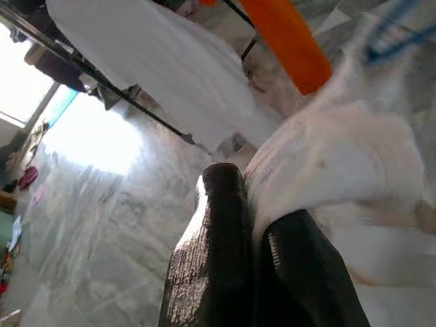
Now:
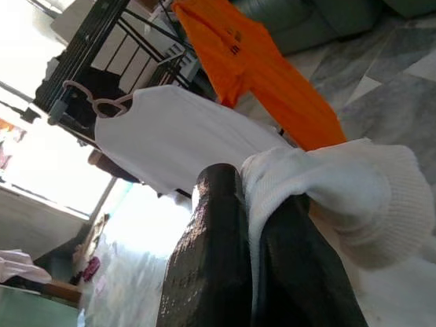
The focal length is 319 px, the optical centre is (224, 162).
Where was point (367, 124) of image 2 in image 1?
[329, 58]
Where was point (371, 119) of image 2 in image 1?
[333, 53]
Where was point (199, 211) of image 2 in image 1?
on the gripper
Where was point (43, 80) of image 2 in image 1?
out of view
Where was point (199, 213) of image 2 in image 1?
on the gripper
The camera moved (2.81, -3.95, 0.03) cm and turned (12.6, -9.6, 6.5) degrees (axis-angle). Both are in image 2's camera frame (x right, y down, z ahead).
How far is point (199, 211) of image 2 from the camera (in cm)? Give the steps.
Same point in image 1: it moves with the camera, so can't triangulate
Depth ~ 6.7 cm
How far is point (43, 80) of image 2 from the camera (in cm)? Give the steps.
Same point in image 1: out of view, so can't triangulate
Depth ~ 117.2 cm
